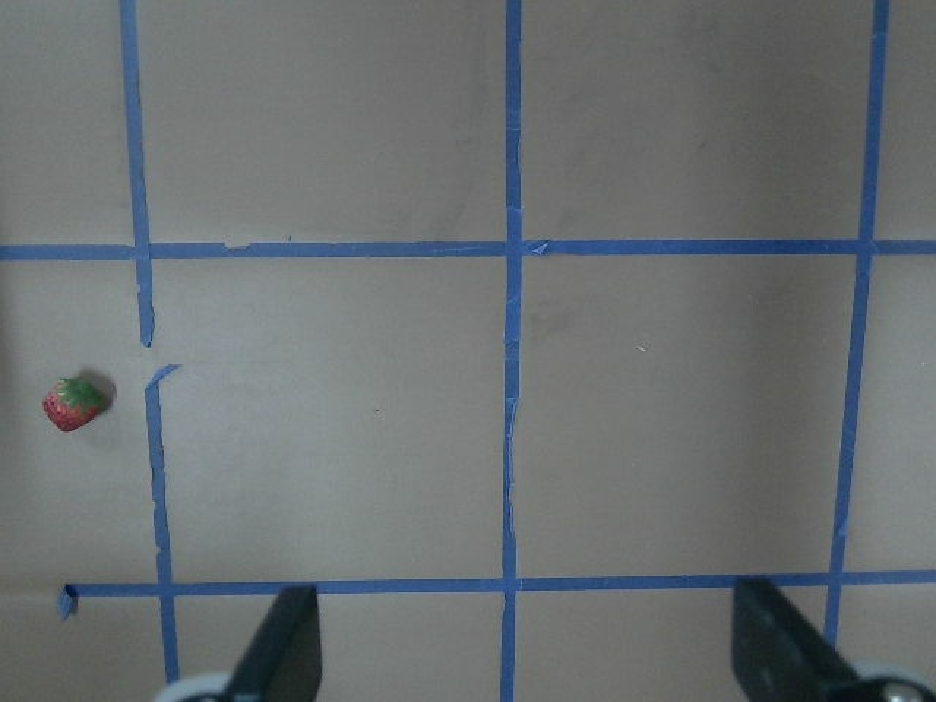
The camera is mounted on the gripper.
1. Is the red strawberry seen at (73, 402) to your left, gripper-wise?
Yes
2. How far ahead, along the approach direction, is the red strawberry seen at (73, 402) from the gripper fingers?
27.2 cm.
